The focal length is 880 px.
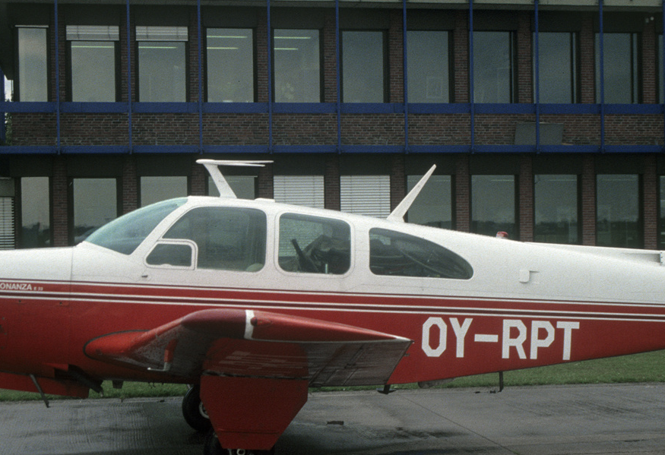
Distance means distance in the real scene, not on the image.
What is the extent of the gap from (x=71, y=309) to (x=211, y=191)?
53.7 ft

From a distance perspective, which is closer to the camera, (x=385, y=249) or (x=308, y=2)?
(x=385, y=249)

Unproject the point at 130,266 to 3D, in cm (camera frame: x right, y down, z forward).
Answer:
(-156, 31, 695)

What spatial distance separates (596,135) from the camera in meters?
23.5

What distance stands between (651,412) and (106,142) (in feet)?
54.7

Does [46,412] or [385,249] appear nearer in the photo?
[385,249]

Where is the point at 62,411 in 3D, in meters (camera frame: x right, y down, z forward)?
(-2.96, 2.03, 9.85)

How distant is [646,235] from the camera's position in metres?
23.9

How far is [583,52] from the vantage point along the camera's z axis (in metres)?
23.9

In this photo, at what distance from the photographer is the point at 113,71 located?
23119mm

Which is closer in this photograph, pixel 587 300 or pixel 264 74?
pixel 587 300

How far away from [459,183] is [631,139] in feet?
16.1

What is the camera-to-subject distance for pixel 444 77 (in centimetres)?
2387

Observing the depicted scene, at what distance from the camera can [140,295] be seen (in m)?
6.90

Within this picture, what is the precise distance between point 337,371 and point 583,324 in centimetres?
232

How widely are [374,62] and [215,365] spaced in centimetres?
1852

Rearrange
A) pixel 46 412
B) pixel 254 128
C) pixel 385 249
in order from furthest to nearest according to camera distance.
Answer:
pixel 254 128, pixel 46 412, pixel 385 249

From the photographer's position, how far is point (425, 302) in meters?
7.18

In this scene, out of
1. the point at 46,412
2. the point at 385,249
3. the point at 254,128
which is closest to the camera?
the point at 385,249

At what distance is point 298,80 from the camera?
23.5 meters

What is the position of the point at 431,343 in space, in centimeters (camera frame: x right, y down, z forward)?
(81, 95, 717)

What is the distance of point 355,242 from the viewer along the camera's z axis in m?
7.18

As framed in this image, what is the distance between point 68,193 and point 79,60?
11.1 feet
